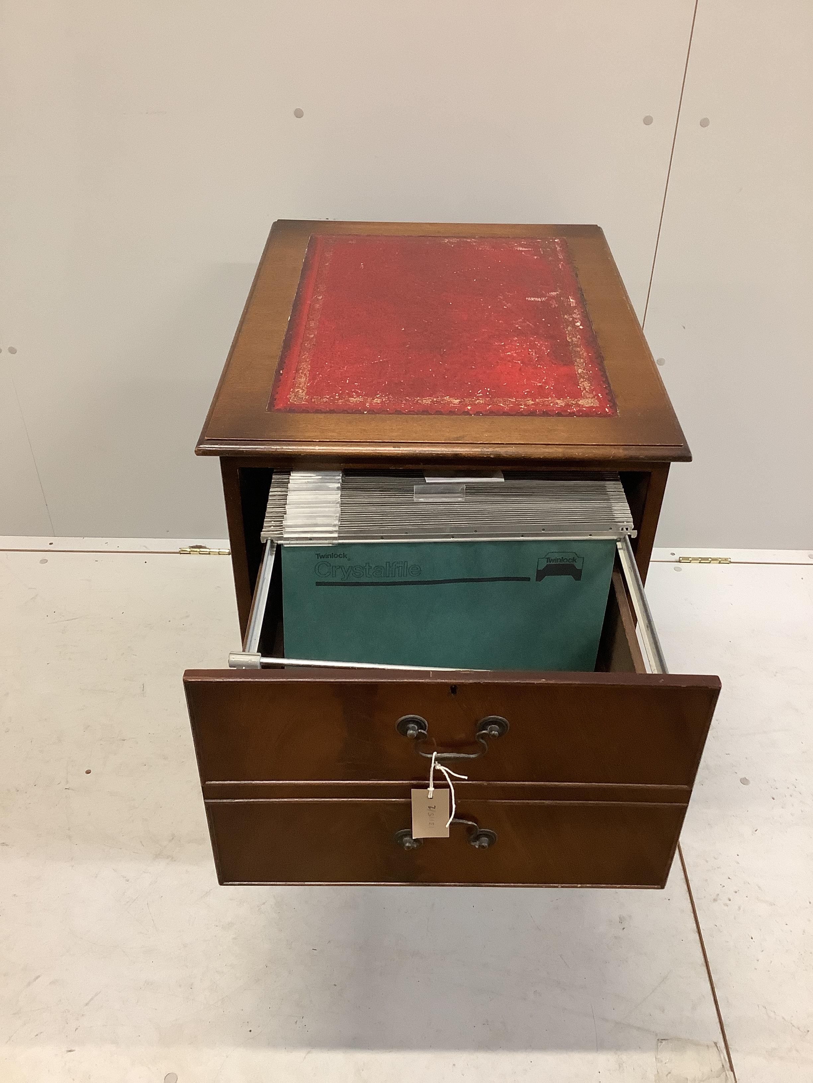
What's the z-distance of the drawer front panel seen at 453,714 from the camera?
1.182 metres
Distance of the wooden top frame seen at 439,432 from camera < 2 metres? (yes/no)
Yes
